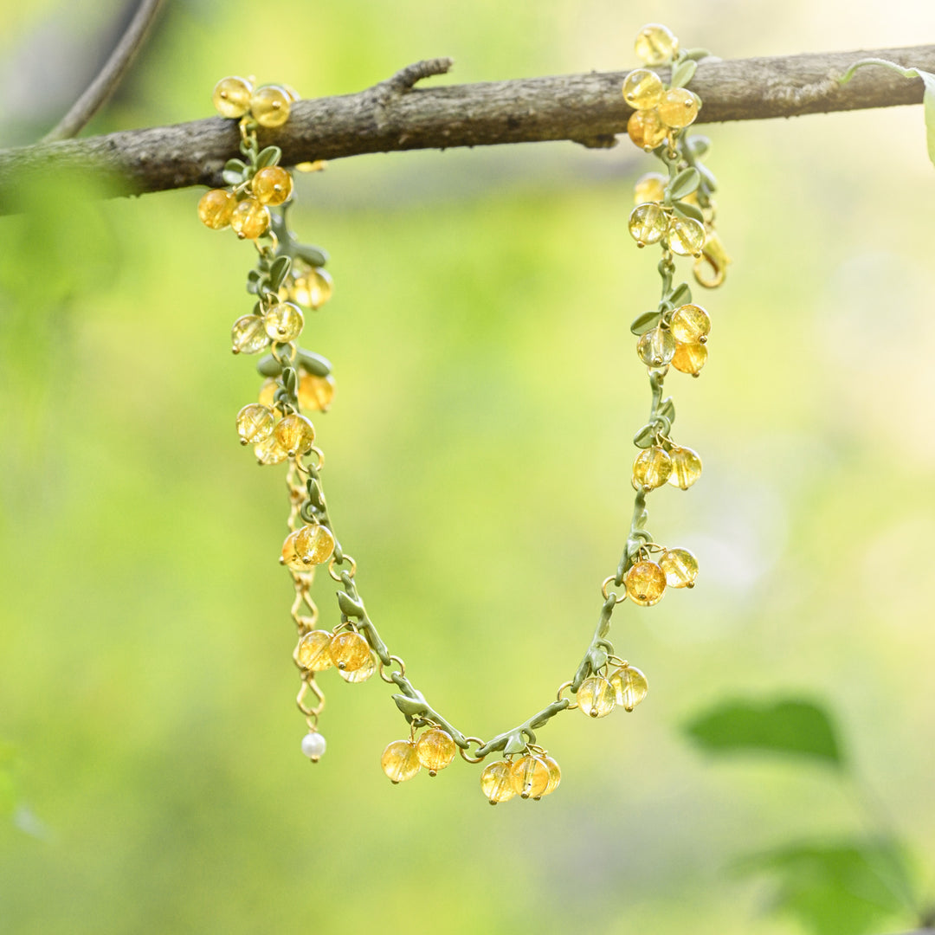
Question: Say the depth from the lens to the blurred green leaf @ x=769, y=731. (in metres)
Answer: 0.30 m, roughly.

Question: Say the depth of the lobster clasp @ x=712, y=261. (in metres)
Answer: 0.25 m, roughly.

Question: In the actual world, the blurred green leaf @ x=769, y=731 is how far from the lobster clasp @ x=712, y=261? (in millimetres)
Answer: My estimate is 102 mm.

